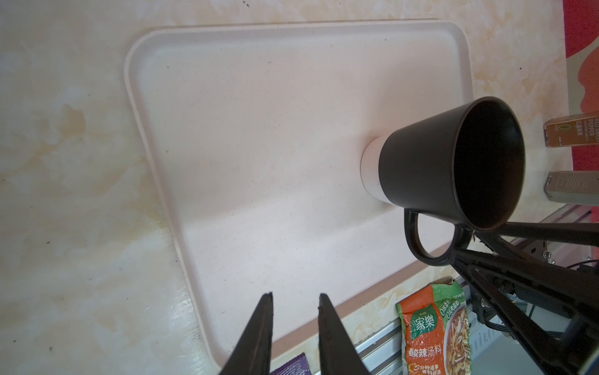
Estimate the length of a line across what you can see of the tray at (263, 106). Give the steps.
True size ≈ 26.6 cm
Edge pixels: (284, 24), (364, 289)
Size in pixels = sqrt((364 - 284)^2 + (289 - 24)^2) = 277 px
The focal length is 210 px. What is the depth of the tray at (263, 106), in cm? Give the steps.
Distance = focal length * true size / size in pixels = 210 * 26.6 / 277 = 20.2 cm
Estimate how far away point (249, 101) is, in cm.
18.5
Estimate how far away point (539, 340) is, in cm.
10.9
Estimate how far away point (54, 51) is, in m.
0.141
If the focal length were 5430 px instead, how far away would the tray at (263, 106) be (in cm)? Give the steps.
Distance = focal length * true size / size in pixels = 5430 * 26.6 / 277 = 521.4 cm
